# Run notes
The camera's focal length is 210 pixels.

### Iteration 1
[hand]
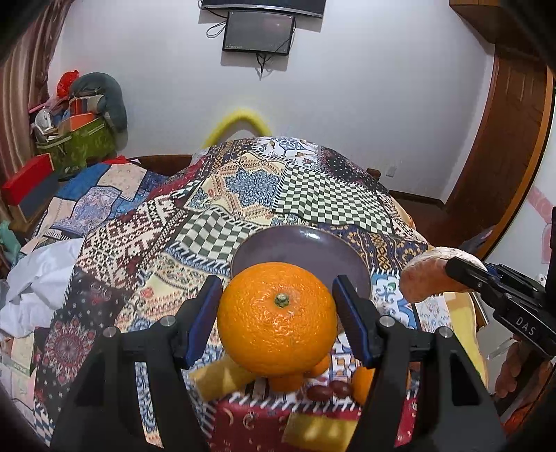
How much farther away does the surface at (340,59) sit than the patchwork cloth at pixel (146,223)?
722 millimetres
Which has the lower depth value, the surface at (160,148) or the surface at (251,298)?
the surface at (251,298)
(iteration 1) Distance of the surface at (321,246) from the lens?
333 millimetres
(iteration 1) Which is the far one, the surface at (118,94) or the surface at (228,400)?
the surface at (118,94)

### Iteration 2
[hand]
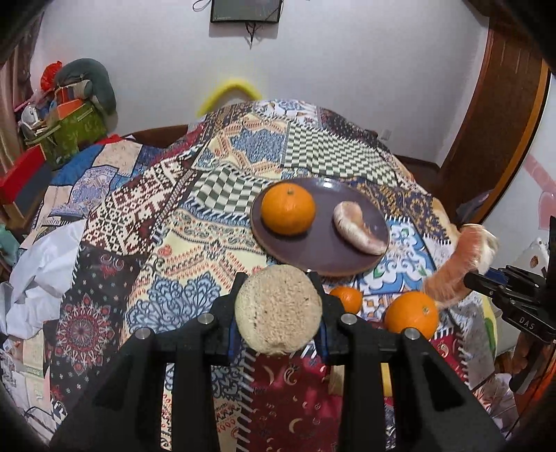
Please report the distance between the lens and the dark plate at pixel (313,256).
248 millimetres
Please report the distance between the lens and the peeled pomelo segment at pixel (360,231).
250 millimetres

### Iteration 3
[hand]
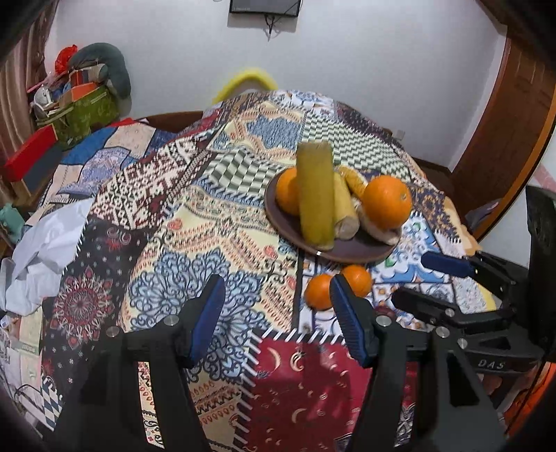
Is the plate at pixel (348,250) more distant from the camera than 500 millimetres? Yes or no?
no
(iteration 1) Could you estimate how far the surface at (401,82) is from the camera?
1093 millimetres
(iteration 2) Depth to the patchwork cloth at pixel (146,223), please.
251 millimetres
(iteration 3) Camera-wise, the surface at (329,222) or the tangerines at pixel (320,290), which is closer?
the tangerines at pixel (320,290)
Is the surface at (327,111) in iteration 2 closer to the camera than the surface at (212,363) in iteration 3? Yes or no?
no
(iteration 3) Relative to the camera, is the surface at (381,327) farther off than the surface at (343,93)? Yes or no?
no
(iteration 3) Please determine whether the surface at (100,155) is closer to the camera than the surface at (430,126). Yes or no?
yes
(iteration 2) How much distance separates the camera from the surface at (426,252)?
268 millimetres
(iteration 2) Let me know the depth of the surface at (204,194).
281 millimetres
